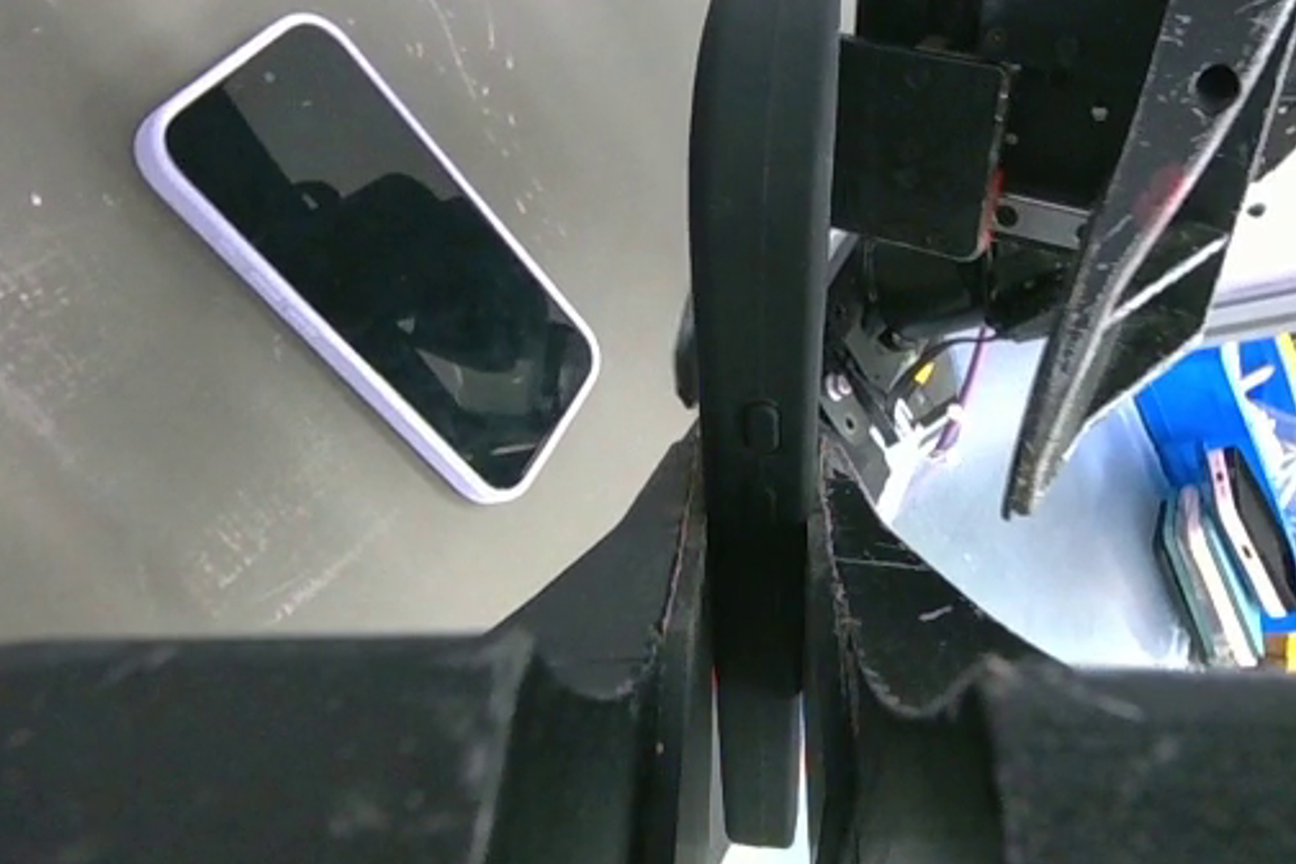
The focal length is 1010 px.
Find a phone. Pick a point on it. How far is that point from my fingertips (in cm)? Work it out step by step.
Where the fingertips would meet: pixel (760, 465), depth ≈ 14.9 cm
Phone: pixel (291, 155), depth ≈ 28.2 cm
Ahead = object depth - fingertip depth = 28.2 - 14.9 = 13.3 cm
Right of the fingertips ≈ -13.1 cm
Down from the fingertips ≈ -7.0 cm
Total distance = √(ahead² + right² + down²) = √(13.3² + (-13.1)² + (-7.0)²) = 19.9 cm
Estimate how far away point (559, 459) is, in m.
0.354
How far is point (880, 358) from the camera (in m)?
0.524
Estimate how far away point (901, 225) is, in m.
0.244
